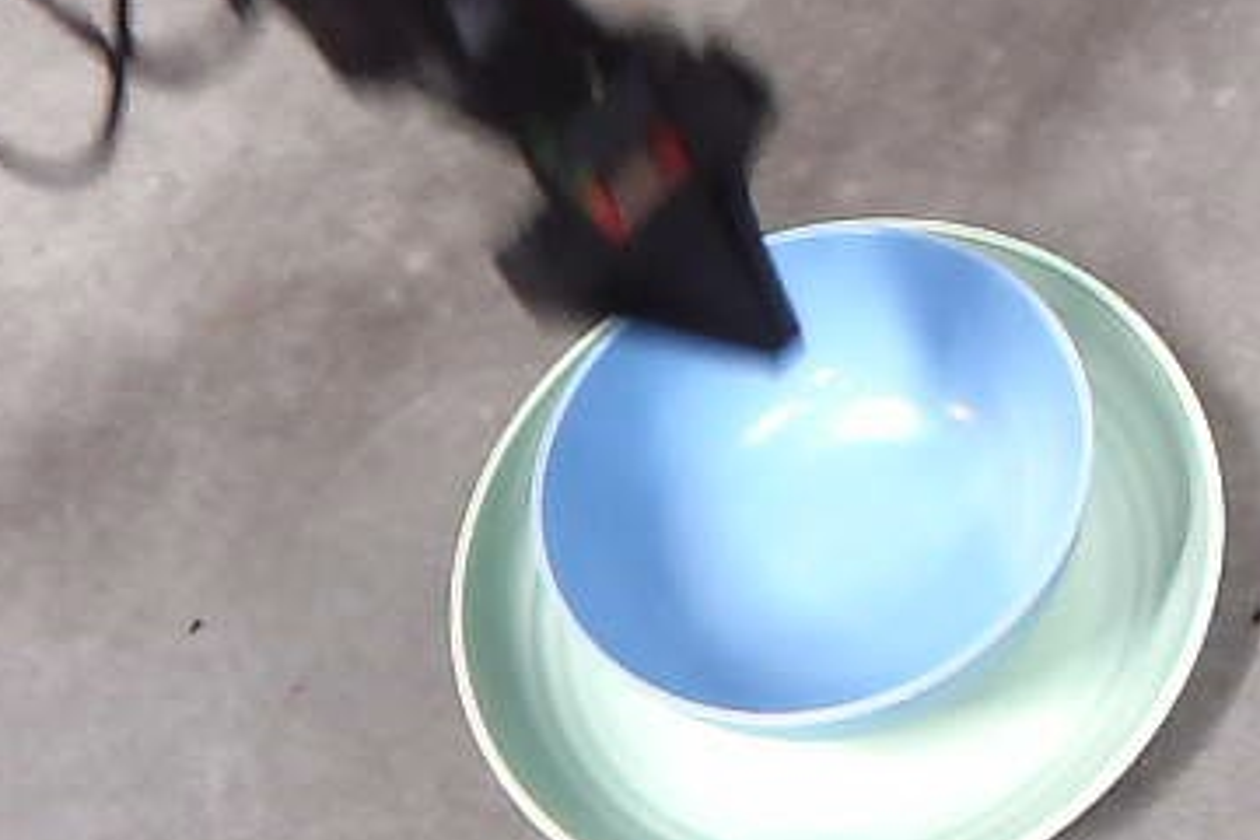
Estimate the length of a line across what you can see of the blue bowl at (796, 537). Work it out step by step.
Real span ≈ 13.5 cm
Edges: (574, 614), (1069, 344)
Span in the image = sqrt((1069 - 574)^2 + (614 - 344)^2) = 564 px
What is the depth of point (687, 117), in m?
0.316
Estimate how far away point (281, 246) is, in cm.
52.3
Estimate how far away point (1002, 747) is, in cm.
39.1
